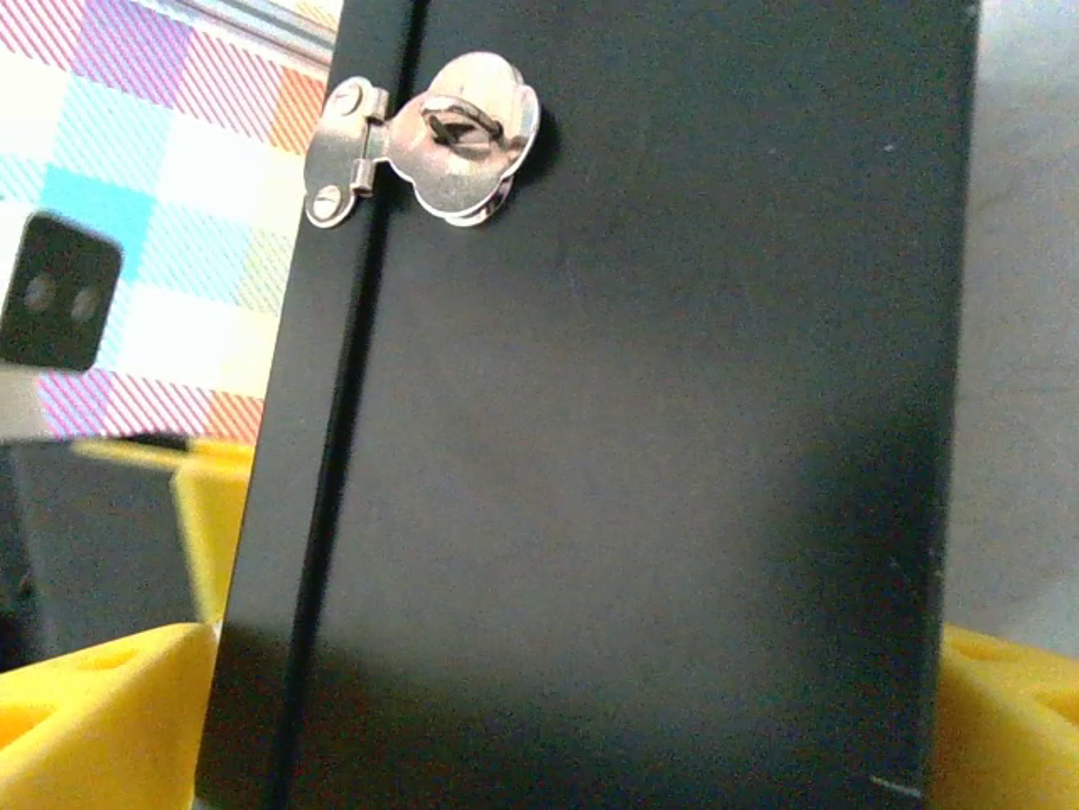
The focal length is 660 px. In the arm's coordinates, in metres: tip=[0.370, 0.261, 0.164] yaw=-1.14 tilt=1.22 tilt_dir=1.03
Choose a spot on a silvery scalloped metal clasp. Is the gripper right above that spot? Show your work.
Silvery scalloped metal clasp: pixel (442, 137)
Where the gripper would land: (542, 657)
Gap right in the image: about 0.023 m (measured parallel to the ground, though from here the point appears left of the landing spot)
Gap up in the image: about 0.061 m
Image right, in the arm's axes = (cos(yaw), sin(yaw)) = (cos(-1.14), sin(-1.14)) = (0.418, -0.909)
Image up, in the arm's axes = (-sin(yaw), cos(yaw)) = (0.909, 0.418)
Move = gap right * image right + gap up * image up = 0.023 * (0.418, -0.909) + 0.061 * (0.909, 0.418) = (0.065, 0.005) m
Target = tip + move = (0.370, 0.261) + (0.065, 0.005) = (0.435, 0.266) m
Length of the move = sqrt(0.065^2 + 0.005^2) = 0.065 m
Lined up (within 0.02 m)? 0.065 >= 0.02, so no
